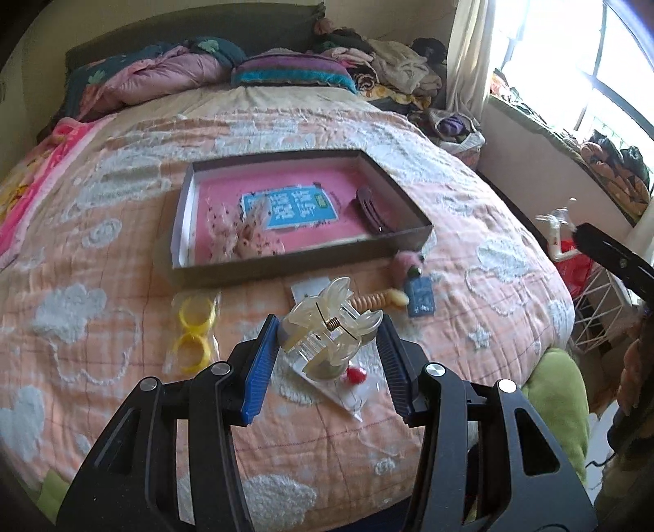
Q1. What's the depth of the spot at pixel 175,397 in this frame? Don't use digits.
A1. Six centimetres

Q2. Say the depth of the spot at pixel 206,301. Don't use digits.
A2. Twenty-three centimetres

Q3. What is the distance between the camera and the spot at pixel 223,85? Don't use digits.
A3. Ninety-three centimetres

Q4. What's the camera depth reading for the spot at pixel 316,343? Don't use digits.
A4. Ten centimetres

